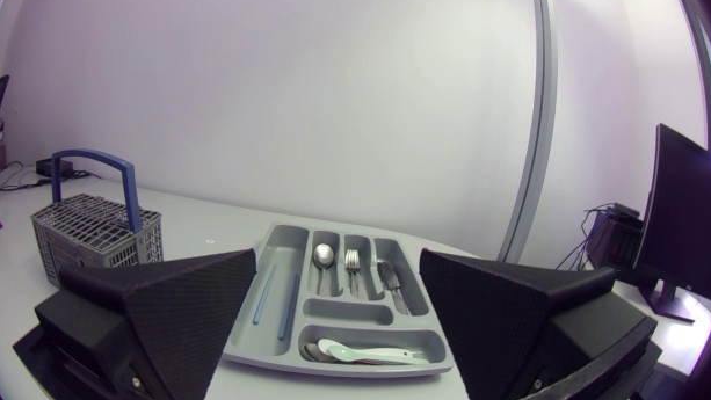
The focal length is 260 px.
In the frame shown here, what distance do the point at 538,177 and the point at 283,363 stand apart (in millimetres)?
713

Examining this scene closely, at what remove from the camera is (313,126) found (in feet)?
2.433

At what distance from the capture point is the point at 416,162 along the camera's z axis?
804 mm

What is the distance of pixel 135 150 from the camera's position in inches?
27.02

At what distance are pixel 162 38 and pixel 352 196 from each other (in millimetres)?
860

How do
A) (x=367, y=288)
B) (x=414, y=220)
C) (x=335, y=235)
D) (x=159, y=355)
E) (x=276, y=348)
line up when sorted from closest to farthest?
(x=159, y=355) → (x=276, y=348) → (x=367, y=288) → (x=335, y=235) → (x=414, y=220)

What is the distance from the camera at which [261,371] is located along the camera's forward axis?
0.247 m

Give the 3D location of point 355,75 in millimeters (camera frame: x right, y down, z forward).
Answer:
(3, -361, 710)

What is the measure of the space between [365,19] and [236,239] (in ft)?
2.345

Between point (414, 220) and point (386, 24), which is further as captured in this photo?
point (414, 220)

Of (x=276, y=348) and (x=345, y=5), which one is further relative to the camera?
(x=345, y=5)

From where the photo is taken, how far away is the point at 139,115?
25.81 inches

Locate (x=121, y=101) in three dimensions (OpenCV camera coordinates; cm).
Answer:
(-85.2, -35.2, 62.5)

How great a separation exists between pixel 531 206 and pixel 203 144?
98.9cm

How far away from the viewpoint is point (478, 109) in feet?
2.536

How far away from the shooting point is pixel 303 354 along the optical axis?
271 millimetres

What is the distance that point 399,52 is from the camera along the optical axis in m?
0.699

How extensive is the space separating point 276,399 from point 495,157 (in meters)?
0.915

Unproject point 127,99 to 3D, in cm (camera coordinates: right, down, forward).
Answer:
(-81.8, -35.6, 62.8)

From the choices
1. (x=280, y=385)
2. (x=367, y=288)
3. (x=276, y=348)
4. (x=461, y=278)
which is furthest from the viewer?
(x=367, y=288)

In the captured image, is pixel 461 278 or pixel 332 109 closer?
pixel 461 278

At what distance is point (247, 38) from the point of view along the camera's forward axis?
2.096ft

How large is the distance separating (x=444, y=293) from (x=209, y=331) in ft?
0.251
